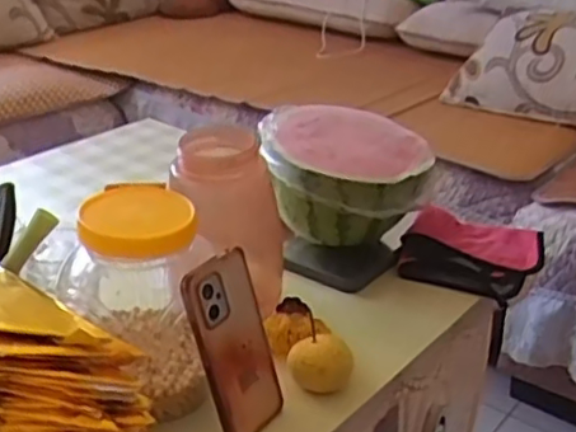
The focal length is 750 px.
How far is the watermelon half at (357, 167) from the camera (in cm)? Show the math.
Edges: (263, 158), (435, 158)
True size ≈ 21.2 cm
Size in the image = 435 − 263 = 172 px
Depth = focal length × true size / size in the image = 750 × 21.2 / 172 = 92.4 cm
